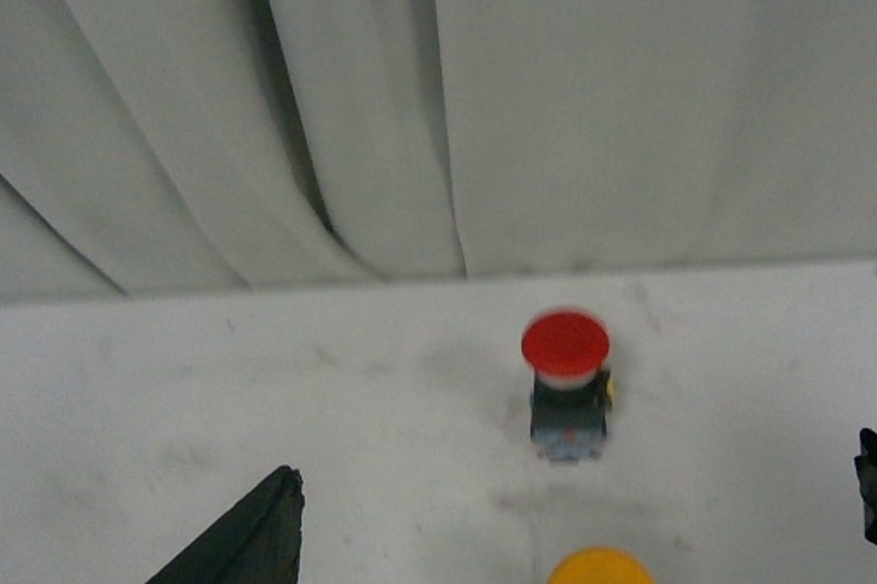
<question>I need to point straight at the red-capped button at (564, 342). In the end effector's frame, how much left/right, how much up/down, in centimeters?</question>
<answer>The sideways and vertical offset from the gripper's axis to the red-capped button at (564, 342) is 1.8 centimeters to the right and 8.9 centimeters down.</answer>
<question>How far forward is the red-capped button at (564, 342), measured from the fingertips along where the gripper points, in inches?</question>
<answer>The forward offset of the red-capped button at (564, 342) from the gripper's fingertips along the gripper's axis is 6.9 inches.</answer>
